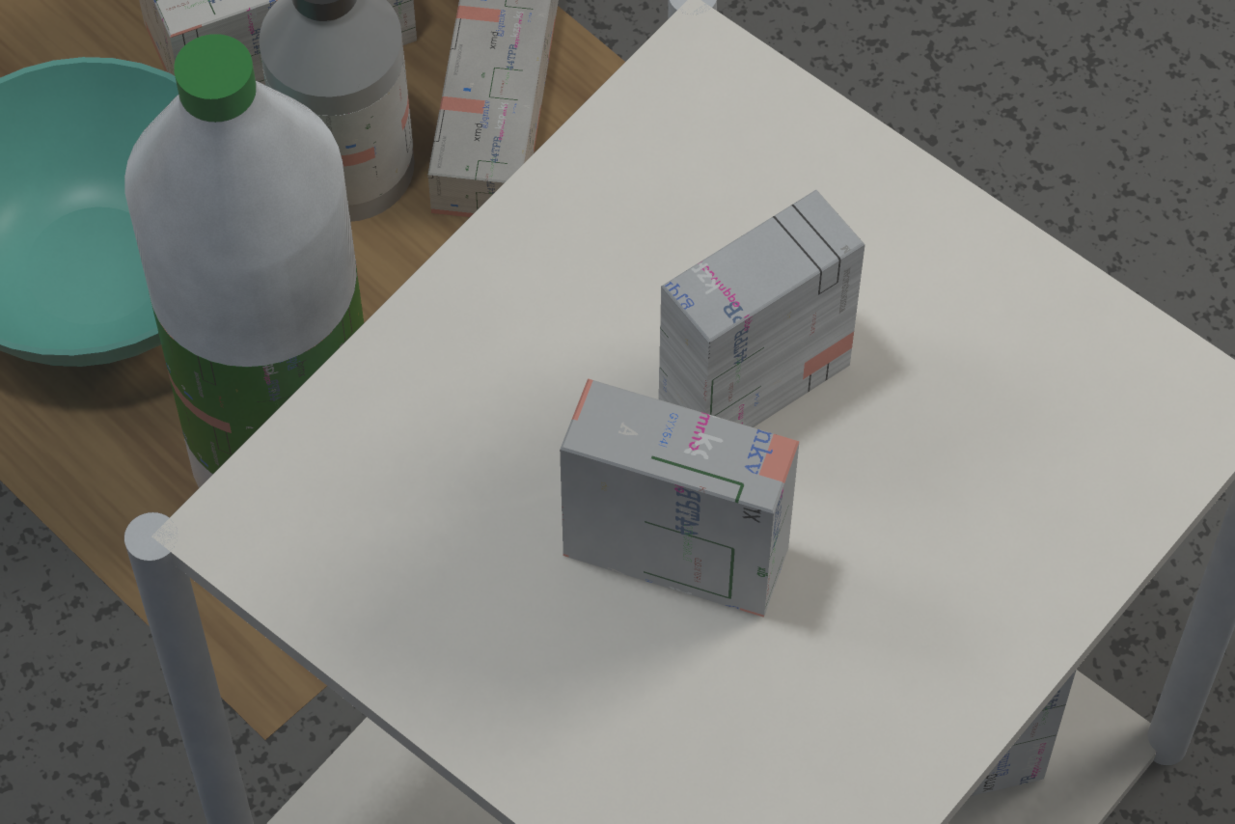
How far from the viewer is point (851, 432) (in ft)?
3.89

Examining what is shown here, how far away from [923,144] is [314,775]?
43.9 cm

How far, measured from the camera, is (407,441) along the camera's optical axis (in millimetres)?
1184

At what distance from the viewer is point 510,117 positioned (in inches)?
62.53

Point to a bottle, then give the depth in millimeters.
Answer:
[240,246], 1312 millimeters

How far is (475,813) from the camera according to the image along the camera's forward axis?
1446 millimetres

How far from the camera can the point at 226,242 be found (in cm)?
131.1

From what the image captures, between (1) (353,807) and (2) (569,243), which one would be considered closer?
(2) (569,243)

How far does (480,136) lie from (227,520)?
0.45 meters

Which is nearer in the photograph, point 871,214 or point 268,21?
point 871,214

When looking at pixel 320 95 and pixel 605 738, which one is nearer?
pixel 605 738

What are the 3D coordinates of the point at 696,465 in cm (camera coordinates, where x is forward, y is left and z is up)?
(108.8, -2.6, -1.8)

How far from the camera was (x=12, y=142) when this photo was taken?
62.54 inches

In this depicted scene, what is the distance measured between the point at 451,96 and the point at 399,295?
396mm

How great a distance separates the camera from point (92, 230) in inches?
62.81

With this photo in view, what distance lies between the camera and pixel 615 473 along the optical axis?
109.4 centimetres

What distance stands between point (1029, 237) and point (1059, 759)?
1.052 feet

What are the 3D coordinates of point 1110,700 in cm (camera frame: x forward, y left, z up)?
(147.1, -21.8, -12.7)
